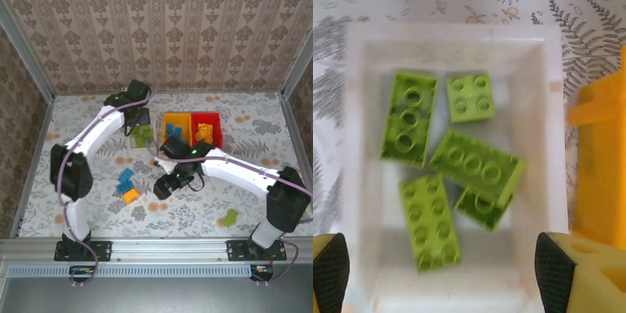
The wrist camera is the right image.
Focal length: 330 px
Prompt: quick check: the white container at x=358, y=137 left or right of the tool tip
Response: Going by the photo, left.

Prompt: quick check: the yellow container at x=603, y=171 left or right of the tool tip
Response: Going by the photo, right.

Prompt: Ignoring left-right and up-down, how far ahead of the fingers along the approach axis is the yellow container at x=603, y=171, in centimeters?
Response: 10.7 cm in the pointing direction.

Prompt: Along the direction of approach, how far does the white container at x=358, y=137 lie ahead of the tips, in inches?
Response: 3.4 in in the pointing direction.

